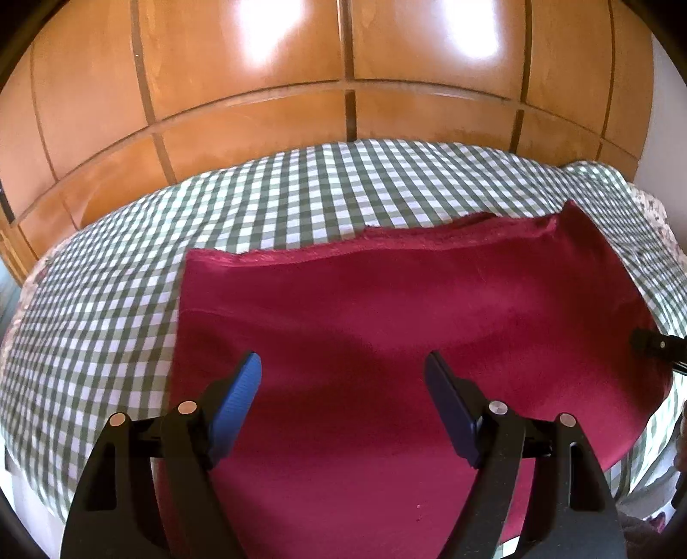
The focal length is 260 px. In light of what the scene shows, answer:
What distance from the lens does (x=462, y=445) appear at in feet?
0.230

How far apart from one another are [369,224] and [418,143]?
0.968ft

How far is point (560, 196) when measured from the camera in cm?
36.2

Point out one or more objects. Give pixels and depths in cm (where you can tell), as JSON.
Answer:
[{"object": "dark red garment", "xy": [387, 310]}, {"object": "green-and-white checked cloth", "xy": [107, 301]}, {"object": "glossy orange wooden wardrobe", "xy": [344, 65], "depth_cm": 35.0}]

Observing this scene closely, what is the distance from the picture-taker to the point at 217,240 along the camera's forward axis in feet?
0.972

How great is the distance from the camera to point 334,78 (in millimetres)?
368

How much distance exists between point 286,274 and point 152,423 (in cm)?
16.6

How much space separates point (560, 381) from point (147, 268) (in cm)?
45.0

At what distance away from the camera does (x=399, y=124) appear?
445 millimetres

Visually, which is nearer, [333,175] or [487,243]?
[487,243]

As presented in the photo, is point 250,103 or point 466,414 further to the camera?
point 250,103

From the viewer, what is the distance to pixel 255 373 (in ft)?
0.359

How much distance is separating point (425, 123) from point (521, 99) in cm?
27.1

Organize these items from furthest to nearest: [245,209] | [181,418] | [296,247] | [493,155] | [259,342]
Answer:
1. [493,155]
2. [245,209]
3. [296,247]
4. [259,342]
5. [181,418]

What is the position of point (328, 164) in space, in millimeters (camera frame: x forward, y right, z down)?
(395, -23, -201)

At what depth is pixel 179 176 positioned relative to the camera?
17.92 inches

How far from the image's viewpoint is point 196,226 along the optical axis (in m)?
0.322

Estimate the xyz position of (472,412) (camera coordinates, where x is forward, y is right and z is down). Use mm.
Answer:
(72, 43, 40)
